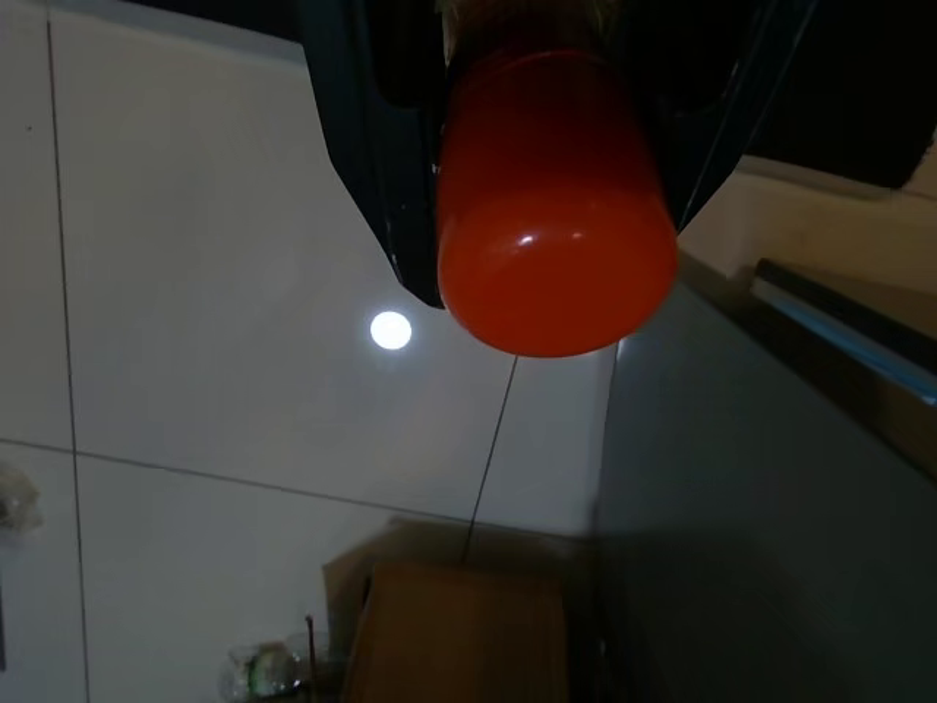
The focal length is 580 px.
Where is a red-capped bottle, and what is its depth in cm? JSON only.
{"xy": [555, 199], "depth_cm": 5.9}
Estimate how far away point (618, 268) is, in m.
0.062
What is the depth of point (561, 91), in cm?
6.5
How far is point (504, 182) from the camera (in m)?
0.061
